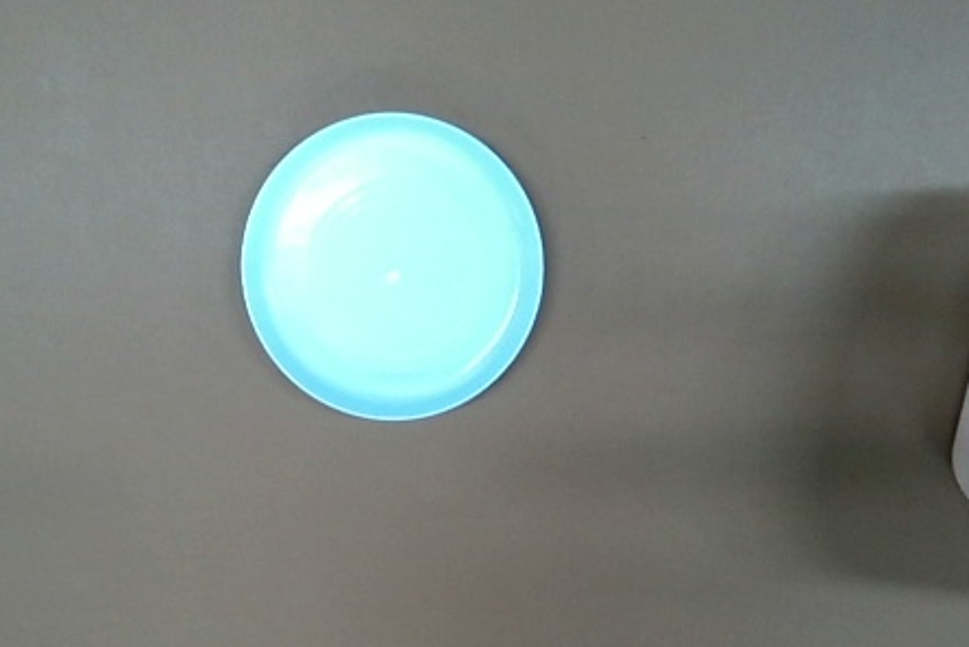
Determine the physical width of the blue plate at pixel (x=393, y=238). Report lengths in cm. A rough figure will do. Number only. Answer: 19
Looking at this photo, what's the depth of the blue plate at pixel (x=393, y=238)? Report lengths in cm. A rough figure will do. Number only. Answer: 52
